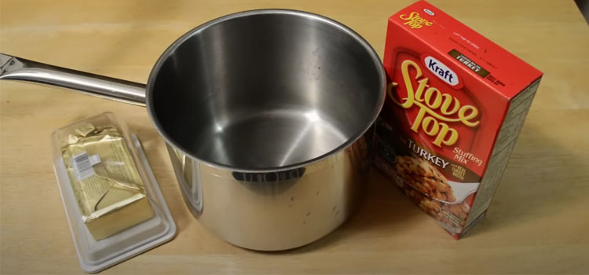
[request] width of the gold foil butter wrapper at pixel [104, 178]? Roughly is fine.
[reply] about 6 cm
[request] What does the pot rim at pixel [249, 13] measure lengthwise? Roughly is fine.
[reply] about 22 cm
